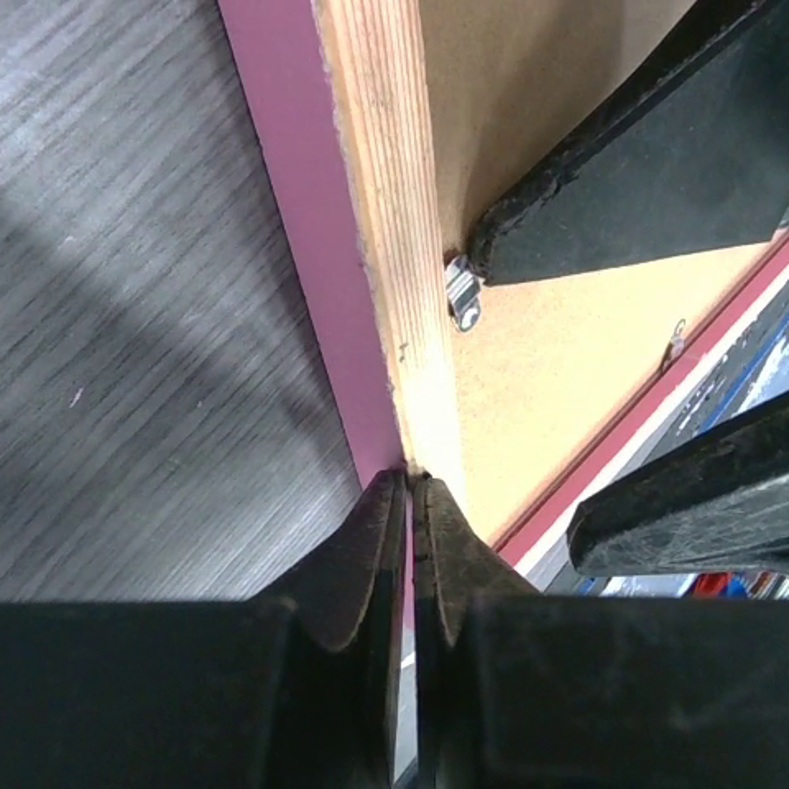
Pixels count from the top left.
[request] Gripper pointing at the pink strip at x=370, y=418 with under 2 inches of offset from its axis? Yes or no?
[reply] yes
